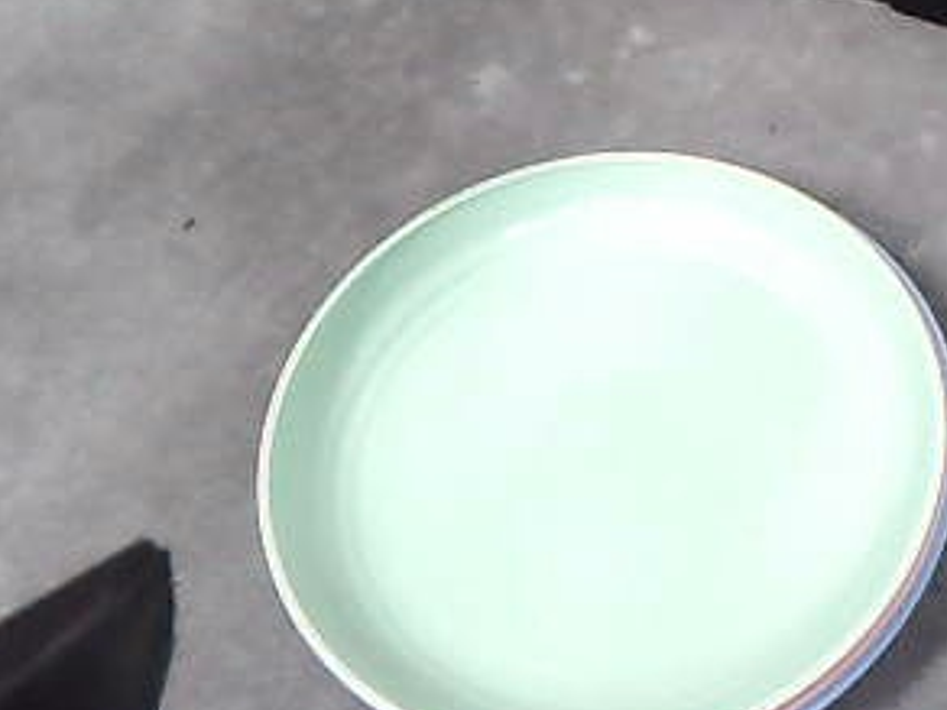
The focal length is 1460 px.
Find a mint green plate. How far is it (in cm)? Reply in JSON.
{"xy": [604, 465], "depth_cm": 45.1}
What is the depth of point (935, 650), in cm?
40.3
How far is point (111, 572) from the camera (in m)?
0.12
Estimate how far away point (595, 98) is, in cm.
55.1
